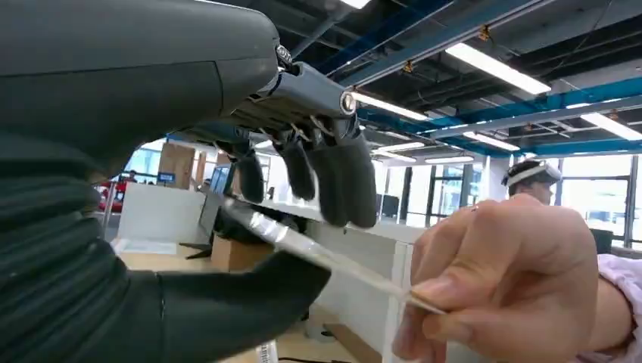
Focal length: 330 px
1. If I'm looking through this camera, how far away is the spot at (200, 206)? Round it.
Somewhere near 5 ft.
